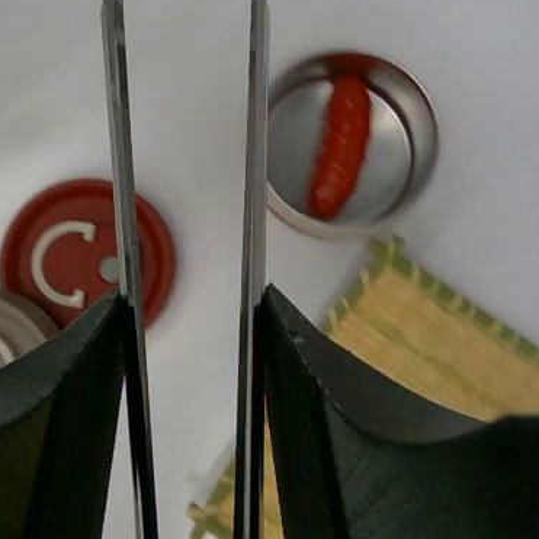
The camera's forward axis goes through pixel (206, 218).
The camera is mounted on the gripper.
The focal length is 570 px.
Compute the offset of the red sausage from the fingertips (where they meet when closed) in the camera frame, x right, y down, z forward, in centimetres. (9.1, -7.2, 20.4)
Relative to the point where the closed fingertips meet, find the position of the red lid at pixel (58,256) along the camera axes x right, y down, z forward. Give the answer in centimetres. (-9.3, 0.5, 22.5)
